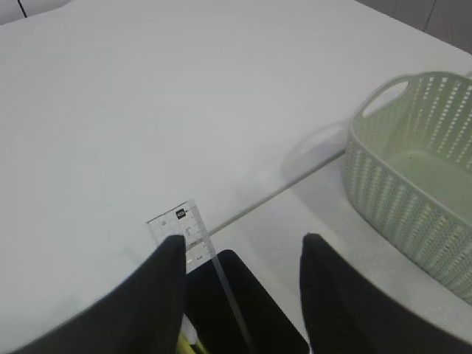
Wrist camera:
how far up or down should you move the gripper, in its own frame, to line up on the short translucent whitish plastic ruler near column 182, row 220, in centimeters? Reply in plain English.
The up/down move of the end effector in its own frame that lines it up with the short translucent whitish plastic ruler near column 182, row 220 is 3 centimetres down.
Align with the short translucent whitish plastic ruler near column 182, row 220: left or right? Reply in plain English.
To bring the tool in line with the short translucent whitish plastic ruler near column 182, row 220, nudge it left.
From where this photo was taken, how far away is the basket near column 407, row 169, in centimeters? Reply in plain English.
The distance between the lens and the basket is 39 centimetres.
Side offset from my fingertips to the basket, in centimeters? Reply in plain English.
The arm's lateral step to align the jaws with the basket is 18 centimetres right.
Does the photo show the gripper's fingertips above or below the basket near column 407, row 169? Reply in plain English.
In the photo, the gripper's fingertips are below the basket near column 407, row 169.
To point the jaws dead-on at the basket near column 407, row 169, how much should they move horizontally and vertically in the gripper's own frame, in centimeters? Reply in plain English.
To center the basket near column 407, row 169 on the tool axis, the gripper moves 18 centimetres right and 7 centimetres down.
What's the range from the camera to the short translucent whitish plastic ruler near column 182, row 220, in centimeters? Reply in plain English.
The short translucent whitish plastic ruler near column 182, row 220 has a depth from the camera of 20 centimetres.
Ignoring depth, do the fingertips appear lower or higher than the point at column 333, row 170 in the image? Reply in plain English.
In the image, the fingertips appear lower than the point at column 333, row 170.
